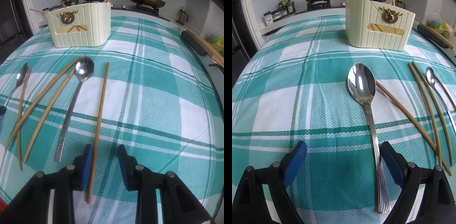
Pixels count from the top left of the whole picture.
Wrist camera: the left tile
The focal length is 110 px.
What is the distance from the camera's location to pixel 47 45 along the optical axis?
263 millimetres

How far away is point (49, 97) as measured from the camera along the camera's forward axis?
15.5 cm

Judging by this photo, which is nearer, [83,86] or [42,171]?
[42,171]

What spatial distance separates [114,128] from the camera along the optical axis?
13.6cm

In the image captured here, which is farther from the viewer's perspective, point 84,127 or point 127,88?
point 127,88

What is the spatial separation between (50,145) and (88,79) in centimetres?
12.2

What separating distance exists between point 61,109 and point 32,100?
72 mm

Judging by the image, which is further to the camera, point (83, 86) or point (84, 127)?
point (83, 86)

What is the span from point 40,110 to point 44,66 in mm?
132

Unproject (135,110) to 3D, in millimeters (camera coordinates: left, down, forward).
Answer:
(-33, -2, 149)

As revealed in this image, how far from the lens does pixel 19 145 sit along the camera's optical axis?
0.109 metres

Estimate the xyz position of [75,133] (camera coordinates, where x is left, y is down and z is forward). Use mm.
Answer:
(47, 28, 129)

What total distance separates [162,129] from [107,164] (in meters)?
0.088

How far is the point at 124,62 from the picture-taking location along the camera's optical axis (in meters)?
0.204

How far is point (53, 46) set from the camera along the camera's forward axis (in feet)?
0.828

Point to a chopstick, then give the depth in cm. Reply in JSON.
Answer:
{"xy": [100, 110], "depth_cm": 14.6}

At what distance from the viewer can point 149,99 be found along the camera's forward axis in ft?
0.524

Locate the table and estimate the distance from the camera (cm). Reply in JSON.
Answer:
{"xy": [158, 103], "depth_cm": 15.7}

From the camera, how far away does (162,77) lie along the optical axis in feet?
0.619
